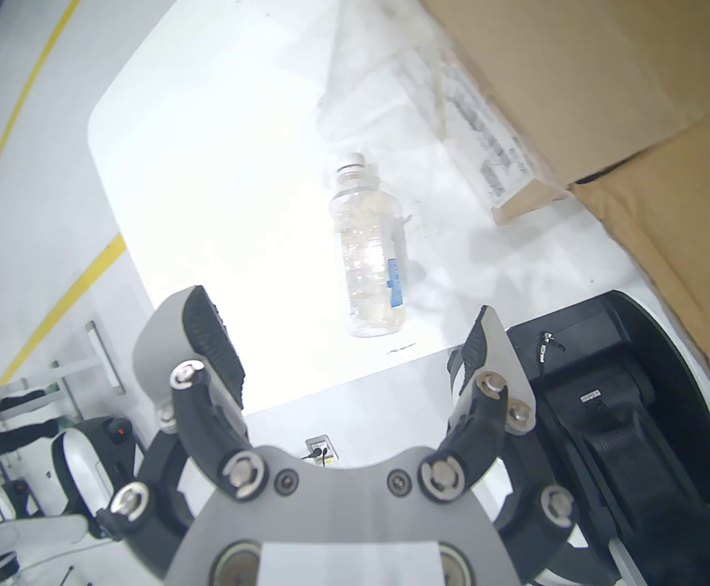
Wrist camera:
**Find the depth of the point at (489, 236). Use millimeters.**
264 mm

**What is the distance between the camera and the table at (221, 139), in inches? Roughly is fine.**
14 in

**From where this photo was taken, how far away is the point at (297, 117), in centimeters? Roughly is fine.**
31 cm

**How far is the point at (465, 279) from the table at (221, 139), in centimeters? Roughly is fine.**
36 cm

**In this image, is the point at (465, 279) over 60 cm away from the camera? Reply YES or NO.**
NO

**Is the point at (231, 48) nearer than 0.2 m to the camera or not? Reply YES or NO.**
NO

